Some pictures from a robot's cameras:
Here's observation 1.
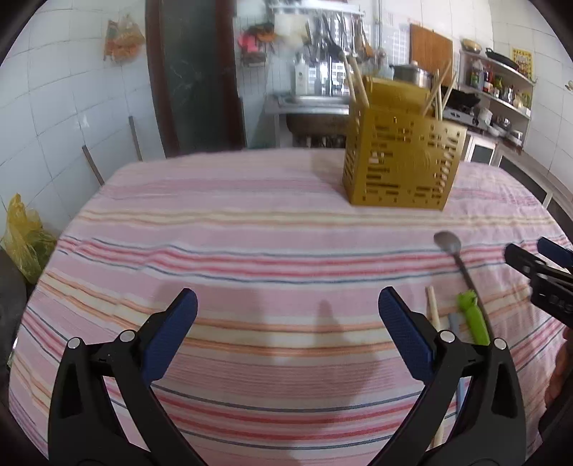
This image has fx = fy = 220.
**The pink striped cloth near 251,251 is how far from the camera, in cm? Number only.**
21.3

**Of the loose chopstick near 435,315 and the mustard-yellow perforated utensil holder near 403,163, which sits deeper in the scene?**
mustard-yellow perforated utensil holder

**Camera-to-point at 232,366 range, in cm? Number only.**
13.0

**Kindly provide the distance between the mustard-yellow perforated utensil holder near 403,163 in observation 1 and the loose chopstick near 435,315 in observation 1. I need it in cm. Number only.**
17.6

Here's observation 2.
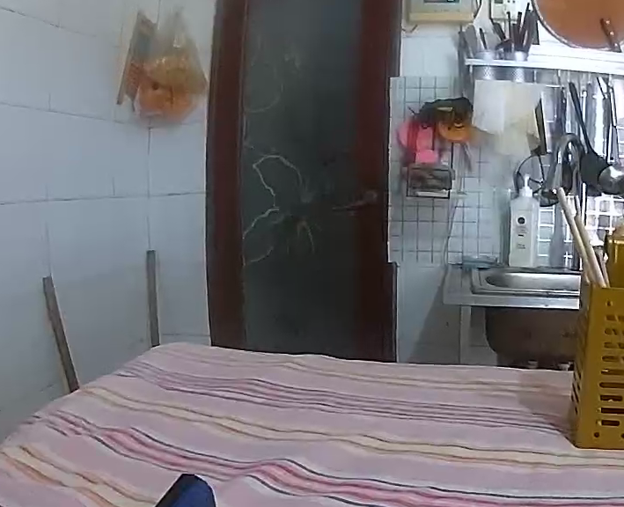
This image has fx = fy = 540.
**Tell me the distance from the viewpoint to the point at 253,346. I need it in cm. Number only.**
189.1

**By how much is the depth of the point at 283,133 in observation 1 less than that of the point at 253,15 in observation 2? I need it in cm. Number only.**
77.9

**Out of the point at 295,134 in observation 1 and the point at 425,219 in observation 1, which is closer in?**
point at 425,219 in observation 1

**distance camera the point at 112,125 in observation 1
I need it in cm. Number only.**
102.2

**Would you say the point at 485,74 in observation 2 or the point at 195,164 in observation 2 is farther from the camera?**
point at 195,164 in observation 2

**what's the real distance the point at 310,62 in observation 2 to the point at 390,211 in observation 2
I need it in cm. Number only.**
57.4

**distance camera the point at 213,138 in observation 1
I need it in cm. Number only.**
145.8

